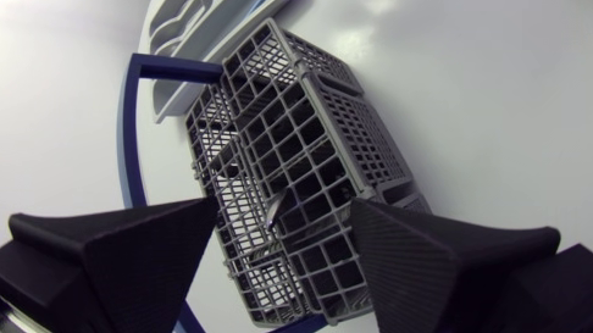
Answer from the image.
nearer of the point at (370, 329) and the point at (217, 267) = point at (370, 329)
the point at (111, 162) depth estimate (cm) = 62.0
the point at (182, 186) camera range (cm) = 50.9
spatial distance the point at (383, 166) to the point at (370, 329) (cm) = 20.7
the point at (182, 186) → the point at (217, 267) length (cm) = 17.4
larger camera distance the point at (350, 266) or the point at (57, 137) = point at (57, 137)
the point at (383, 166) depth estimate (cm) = 19.4
